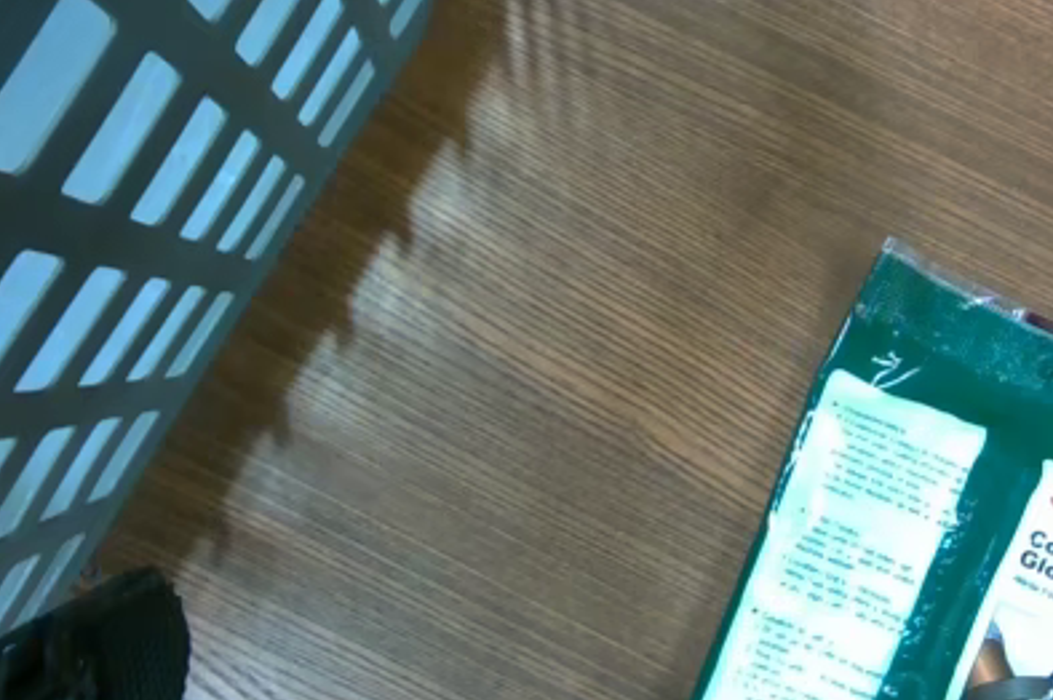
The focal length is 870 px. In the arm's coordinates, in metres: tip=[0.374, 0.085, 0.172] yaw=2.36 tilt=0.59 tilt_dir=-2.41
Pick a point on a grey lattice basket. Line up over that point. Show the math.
Grey lattice basket: at (105, 9)
Going straight down, the gripper lands at: (615, 492)
Offset right in the picture ≈ -0.075 m
Offset up in the picture ≈ 0.079 m
Picture right, in the arm's axes = (cos(yaw), sin(yaw)) = (cos(2.36), sin(2.36)) = (-0.710, 0.704)
Picture up, in the arm's axes = (-sin(yaw), cos(yaw)) = (-0.704, -0.710)
Move = offset right · picture right + offset up · picture up = -0.075 · (-0.710, 0.704) + 0.079 · (-0.704, -0.710) = (-0.002, -0.109) m
New position = tip + move = (0.374, 0.085) + (-0.002, -0.109) = (0.372, -0.024) m
Length of the move = √((-0.002)² + (-0.109)²) = 0.109 m
Lined up already (within 0.02 m)? 0.109 ≥ 0.02, so no
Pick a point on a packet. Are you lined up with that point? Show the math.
Packet: at (1006, 463)
Going straight down, the gripper lands at: (615, 492)
Offset right in the picture ≈ 0.120 m
Offset up in the picture ≈ 0.011 m
Picture right, in the arm's axes = (cos(yaw), sin(yaw)) = (cos(2.36), sin(2.36)) = (-0.710, 0.704)
Picture up, in the arm's axes = (-sin(yaw), cos(yaw)) = (-0.704, -0.710)
Move = offset right · picture right + offset up · picture up = 0.120 · (-0.710, 0.704) + 0.011 · (-0.704, -0.710) = (-0.093, 0.077) m
New position = tip + move = (0.374, 0.085) + (-0.093, 0.077) = (0.281, 0.162) m
Length of the move = √((-0.093)² + 0.077²) = 0.121 m
Lined up (within 0.02 m)? 0.121 ≥ 0.02, so no
